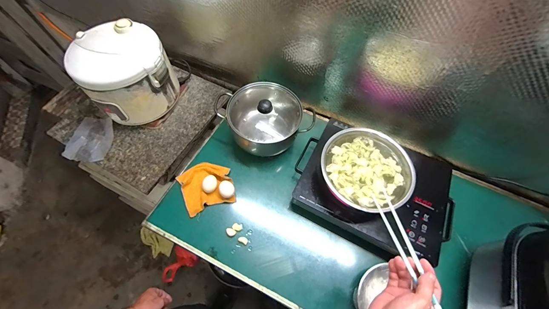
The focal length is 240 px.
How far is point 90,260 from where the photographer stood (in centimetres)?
135.9

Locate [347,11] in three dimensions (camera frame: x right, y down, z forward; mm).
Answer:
(172, -338, 575)

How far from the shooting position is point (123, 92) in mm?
688

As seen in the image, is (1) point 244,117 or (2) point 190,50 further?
(2) point 190,50

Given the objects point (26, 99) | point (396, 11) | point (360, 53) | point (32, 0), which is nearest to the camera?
point (396, 11)

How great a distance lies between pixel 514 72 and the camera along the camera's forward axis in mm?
531

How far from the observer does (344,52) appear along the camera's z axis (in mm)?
667

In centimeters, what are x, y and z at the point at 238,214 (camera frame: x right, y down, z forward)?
(-10.0, 16.9, 68.1)

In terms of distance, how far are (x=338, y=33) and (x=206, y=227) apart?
0.624 meters

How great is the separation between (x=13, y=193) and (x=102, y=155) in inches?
47.40

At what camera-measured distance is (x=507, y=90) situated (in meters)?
0.566

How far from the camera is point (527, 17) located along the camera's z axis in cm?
44.9

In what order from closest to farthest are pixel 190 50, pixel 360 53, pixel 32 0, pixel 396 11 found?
pixel 396 11
pixel 360 53
pixel 190 50
pixel 32 0

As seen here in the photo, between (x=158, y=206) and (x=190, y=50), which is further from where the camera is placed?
(x=190, y=50)

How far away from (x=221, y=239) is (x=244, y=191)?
147 millimetres

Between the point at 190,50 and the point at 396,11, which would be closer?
the point at 396,11

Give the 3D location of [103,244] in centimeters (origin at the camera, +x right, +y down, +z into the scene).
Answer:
(-98.5, 51.9, 140.3)

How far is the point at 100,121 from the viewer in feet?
2.761

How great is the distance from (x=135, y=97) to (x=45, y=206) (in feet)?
4.368

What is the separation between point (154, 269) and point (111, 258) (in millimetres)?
263

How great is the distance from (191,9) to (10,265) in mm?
1672

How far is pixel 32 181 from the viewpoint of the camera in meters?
1.552

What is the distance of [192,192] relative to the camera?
702 mm
